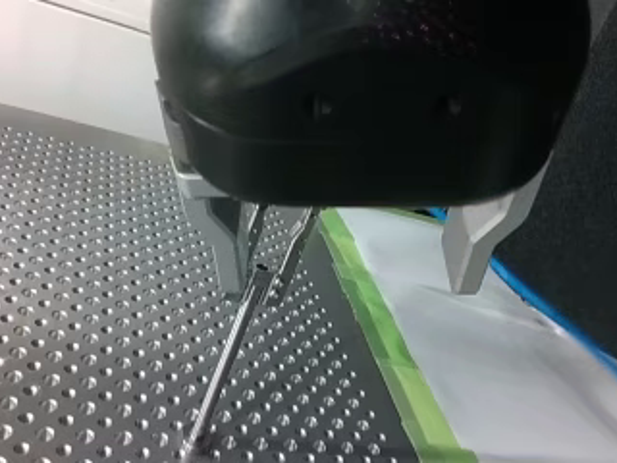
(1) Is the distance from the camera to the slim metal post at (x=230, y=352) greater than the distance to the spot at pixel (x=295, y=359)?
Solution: no
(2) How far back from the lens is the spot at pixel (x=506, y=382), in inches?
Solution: About 21.3 inches.
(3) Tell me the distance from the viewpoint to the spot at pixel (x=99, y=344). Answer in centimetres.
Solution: Close to 37.4 centimetres.
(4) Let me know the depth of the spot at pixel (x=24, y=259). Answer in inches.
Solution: Somewhere near 16.6 inches.
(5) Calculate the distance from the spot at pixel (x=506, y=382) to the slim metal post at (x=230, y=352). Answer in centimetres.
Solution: Approximately 33.5 centimetres.
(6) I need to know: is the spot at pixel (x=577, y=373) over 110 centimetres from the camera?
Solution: no
